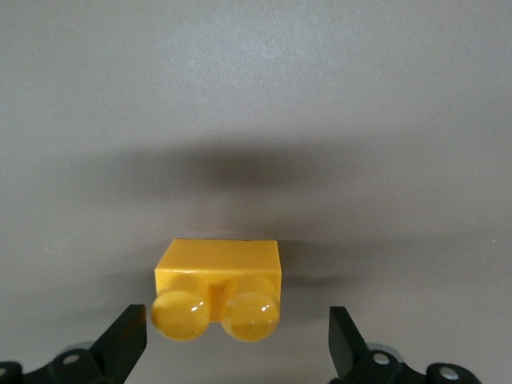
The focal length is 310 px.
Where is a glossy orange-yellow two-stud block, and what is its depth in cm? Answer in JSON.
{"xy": [225, 282], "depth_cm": 15.6}
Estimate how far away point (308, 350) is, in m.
0.209
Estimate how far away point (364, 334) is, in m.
0.206
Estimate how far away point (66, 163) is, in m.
0.172
